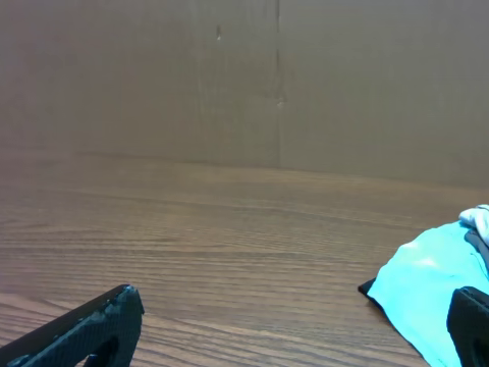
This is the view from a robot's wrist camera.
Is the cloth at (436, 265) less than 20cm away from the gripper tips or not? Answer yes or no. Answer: no
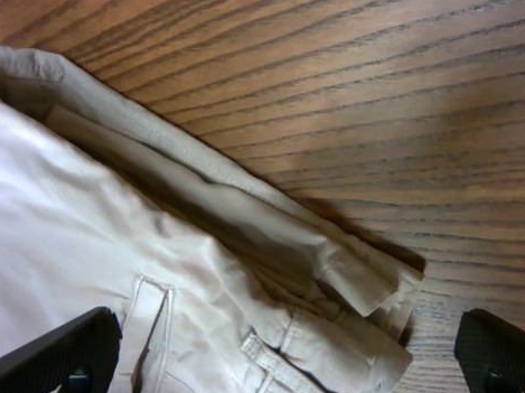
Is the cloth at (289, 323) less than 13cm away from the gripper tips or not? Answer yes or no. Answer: yes
